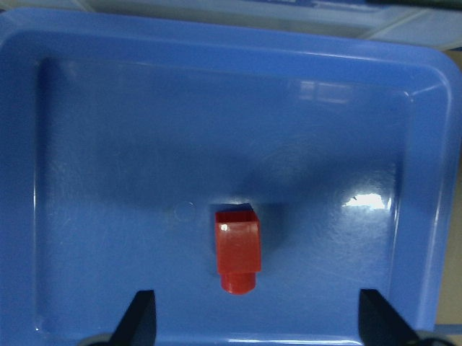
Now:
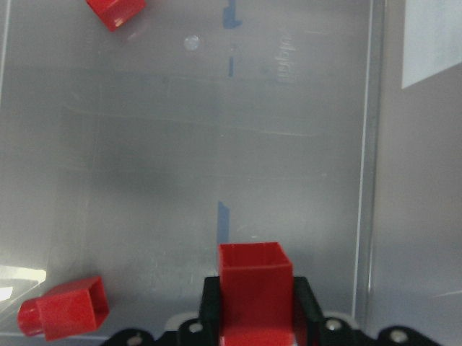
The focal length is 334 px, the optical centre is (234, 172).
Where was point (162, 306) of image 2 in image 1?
out of view
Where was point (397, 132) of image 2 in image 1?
out of view
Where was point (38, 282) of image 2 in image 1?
out of view
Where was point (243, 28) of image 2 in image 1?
out of view
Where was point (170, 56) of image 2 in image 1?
out of view
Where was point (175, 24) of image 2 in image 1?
out of view
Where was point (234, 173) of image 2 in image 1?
out of view
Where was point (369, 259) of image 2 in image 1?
out of view
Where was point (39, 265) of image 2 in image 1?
out of view
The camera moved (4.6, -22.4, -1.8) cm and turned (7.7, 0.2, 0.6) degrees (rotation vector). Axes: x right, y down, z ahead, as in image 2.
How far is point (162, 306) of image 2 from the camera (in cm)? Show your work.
Same point in image 1: out of view, so can't triangulate
Estimated depth ≈ 27.0 cm
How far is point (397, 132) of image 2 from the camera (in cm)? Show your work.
Same point in image 1: out of view, so can't triangulate
Estimated depth ≈ 27.3 cm
